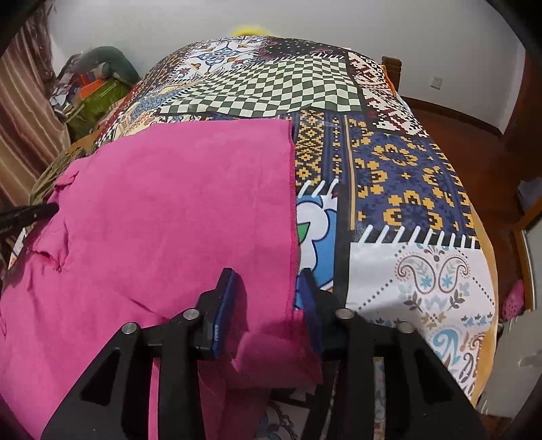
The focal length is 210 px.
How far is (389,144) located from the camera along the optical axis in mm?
156

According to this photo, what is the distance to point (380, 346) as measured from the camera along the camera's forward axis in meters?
0.060

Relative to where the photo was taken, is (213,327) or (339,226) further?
(339,226)

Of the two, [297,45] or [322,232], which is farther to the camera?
[297,45]

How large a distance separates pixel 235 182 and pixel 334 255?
8.3cm

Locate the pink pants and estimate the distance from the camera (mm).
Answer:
(152,210), 142 mm

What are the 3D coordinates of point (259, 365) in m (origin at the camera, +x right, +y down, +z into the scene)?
(-0.003, 0.073, 0.091)

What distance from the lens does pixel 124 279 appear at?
0.119 metres

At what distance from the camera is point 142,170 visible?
0.157 metres

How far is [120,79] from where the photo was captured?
3.243 feet

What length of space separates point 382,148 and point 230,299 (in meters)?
0.167

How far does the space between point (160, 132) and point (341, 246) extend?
19.8 centimetres

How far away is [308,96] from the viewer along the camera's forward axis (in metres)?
0.220

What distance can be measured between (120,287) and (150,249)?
0.037m

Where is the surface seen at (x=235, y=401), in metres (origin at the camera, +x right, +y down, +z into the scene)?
(-0.016, 0.097, 0.083)

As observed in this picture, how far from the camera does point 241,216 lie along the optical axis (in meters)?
0.132

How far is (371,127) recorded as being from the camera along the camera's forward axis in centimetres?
17.3

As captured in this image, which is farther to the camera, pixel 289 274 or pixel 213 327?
pixel 289 274
